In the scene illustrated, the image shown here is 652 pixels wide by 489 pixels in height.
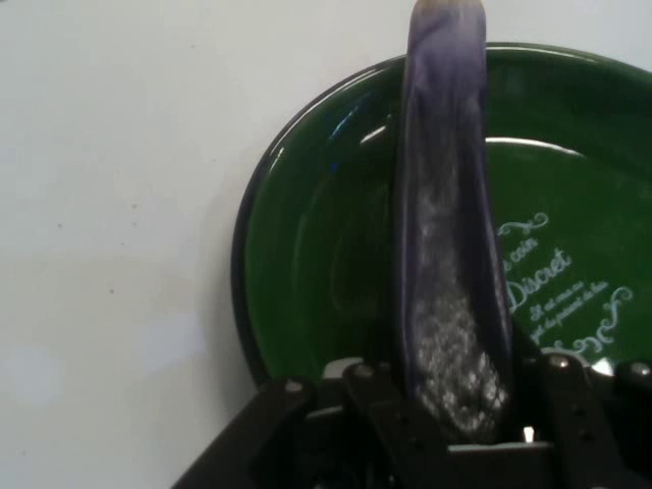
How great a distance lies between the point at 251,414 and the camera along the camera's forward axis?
12.3 centimetres

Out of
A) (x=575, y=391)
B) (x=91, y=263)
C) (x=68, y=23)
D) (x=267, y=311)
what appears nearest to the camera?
(x=575, y=391)

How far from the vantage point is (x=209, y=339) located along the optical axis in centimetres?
22.7

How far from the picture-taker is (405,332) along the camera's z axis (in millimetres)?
156

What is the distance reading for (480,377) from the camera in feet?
0.495

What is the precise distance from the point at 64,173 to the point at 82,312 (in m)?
0.072

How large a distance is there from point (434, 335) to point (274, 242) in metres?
0.090

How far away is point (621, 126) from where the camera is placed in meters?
0.271

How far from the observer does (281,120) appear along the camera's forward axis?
29.4 cm

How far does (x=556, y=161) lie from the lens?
276 millimetres

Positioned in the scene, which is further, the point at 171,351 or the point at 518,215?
the point at 518,215

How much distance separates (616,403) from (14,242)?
8.73 inches

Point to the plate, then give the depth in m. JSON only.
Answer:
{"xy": [305, 255], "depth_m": 0.240}

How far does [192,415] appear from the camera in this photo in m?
0.211

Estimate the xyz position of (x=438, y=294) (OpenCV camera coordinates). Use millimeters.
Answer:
(29, 13, 160)

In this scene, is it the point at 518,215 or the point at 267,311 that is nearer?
the point at 267,311

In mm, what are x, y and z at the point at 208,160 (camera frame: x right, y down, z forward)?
(-53, -38, 278)

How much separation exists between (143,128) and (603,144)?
20.9 centimetres
